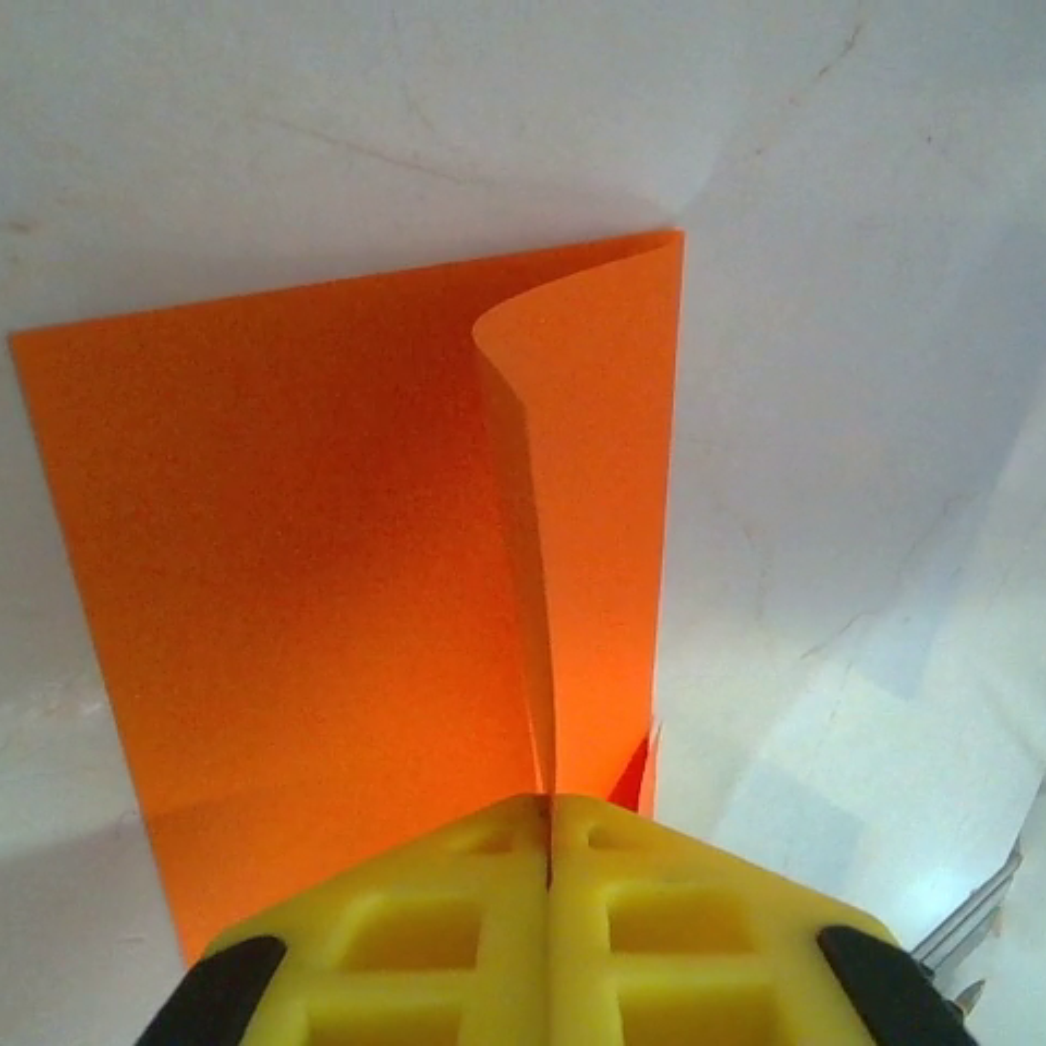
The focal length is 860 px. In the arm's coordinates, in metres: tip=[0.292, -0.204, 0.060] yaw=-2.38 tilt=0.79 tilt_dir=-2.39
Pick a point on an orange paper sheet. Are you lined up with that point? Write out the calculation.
Orange paper sheet: at (358, 506)
Going straight down, the gripper lands at: (337, 679)
Error right in the image ≈ 0.006 m
Error up in the image ≈ 0.024 m
Image right, in the arm's axes = (cos(yaw), sin(yaw)) = (cos(-2.38), sin(-2.38)) = (-0.724, -0.690)
Image up, in the arm's axes = (-sin(yaw), cos(yaw)) = (0.690, -0.724)
Move = error right × image right + error up × image up = 0.006 × (-0.724, -0.690) + 0.024 × (0.690, -0.724) = (0.012, -0.022) m
Goal = tip + move = (0.292, -0.204) + (0.012, -0.022) = (0.304, -0.226) m
Length of the move = √(0.012² + (-0.022)²) = 0.025 m
Lined up (within 0.02 m)? 0.025 ≥ 0.02, so no
